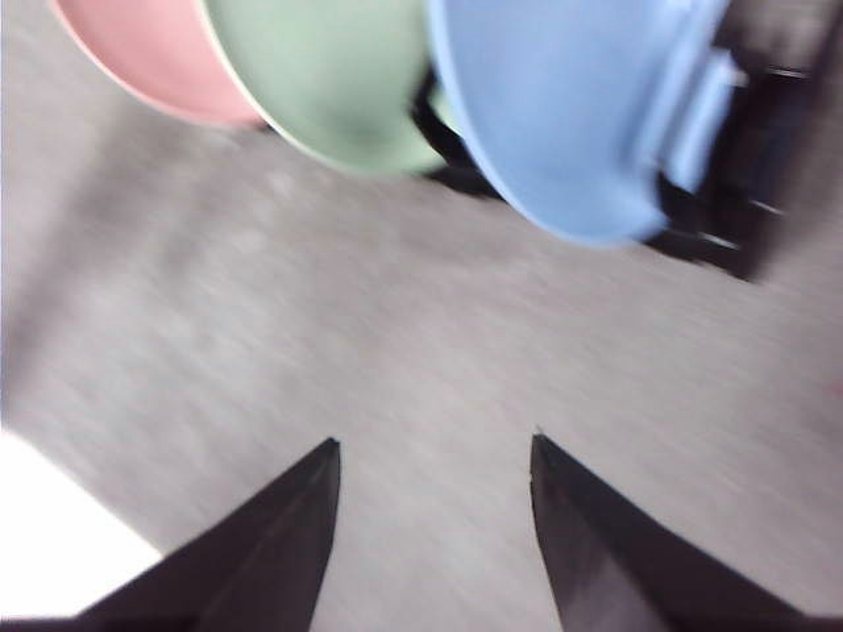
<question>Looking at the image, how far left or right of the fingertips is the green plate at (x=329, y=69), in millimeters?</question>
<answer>My estimate is 59 mm to the left.</answer>
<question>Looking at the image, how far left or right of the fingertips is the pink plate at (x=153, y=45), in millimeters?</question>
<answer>My estimate is 187 mm to the left.</answer>
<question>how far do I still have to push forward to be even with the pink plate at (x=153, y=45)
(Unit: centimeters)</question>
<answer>33.6 cm from the fingertips.</answer>
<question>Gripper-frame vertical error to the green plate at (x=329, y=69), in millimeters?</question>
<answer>Go 80 mm up.</answer>
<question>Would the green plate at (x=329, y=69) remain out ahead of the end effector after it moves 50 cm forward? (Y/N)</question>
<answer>N.</answer>
